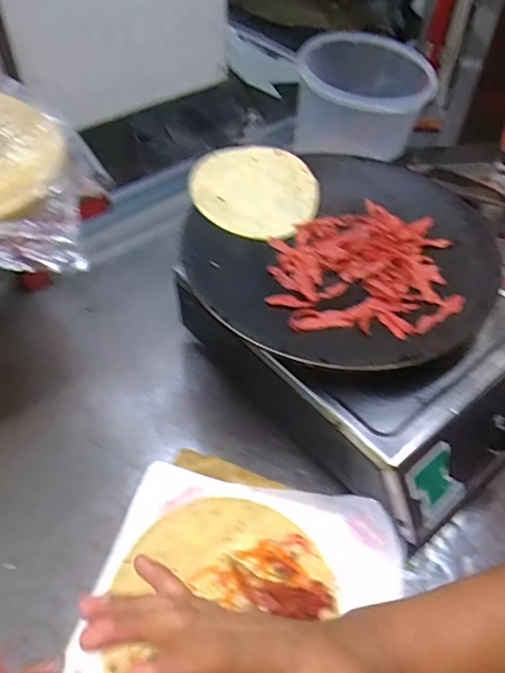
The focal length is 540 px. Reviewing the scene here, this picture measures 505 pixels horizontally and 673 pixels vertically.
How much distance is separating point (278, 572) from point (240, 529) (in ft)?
0.18

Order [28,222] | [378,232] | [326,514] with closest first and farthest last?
1. [28,222]
2. [326,514]
3. [378,232]

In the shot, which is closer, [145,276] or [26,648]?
[26,648]

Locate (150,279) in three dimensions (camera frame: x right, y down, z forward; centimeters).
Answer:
(-15.0, -8.4, 79.0)

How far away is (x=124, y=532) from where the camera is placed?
0.54m

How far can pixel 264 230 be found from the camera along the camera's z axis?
61.4 centimetres

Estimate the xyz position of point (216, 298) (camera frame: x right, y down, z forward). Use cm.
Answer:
(-3.6, -3.7, 53.2)

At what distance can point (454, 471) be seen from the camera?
53.0cm

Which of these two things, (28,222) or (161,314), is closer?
(28,222)

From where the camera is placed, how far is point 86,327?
734 mm

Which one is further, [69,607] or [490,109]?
[490,109]

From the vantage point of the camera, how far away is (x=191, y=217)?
0.61 meters

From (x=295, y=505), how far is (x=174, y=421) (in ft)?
0.56

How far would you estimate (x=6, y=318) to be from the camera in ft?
2.44

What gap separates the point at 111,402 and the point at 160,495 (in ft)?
0.47

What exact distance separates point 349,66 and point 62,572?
35.26 inches

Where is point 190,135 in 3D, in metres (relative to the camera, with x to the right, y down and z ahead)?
(-0.278, -0.908, 2.418)

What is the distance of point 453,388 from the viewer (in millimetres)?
528

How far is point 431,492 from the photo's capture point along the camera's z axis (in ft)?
1.63

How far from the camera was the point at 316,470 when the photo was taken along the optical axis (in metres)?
0.58

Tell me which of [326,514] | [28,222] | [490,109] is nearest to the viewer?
[28,222]

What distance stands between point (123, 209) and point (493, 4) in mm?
653

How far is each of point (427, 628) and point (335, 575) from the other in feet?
0.59
